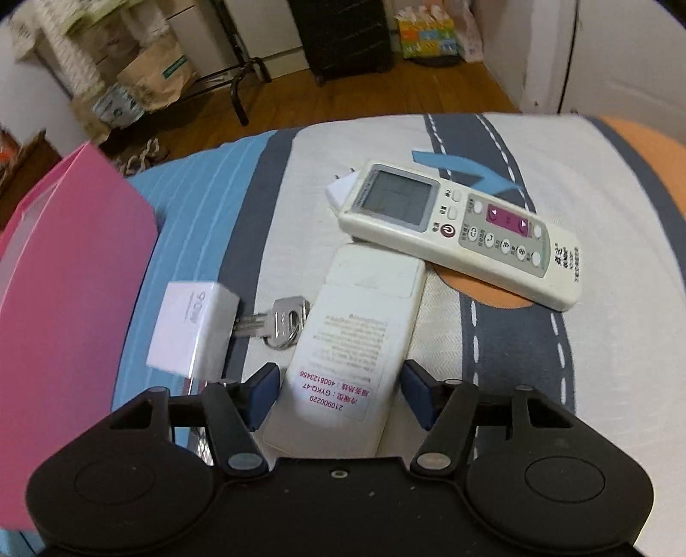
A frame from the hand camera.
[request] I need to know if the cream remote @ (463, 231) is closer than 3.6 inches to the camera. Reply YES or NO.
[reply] NO.
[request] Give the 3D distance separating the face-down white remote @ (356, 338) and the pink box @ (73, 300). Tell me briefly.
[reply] 7.6 inches
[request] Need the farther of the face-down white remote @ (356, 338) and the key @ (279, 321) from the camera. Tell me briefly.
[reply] The key, I'd say.
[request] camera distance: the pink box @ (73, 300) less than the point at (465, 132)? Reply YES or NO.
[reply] YES.
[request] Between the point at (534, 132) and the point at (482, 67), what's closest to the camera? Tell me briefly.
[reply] Looks like the point at (534, 132).
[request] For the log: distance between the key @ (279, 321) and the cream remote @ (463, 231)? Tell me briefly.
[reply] Roughly 4.3 inches in a straight line.
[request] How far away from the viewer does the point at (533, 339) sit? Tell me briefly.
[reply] Looks like 5.5 inches.
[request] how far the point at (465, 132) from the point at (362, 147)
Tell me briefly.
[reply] 3.5 inches or so.
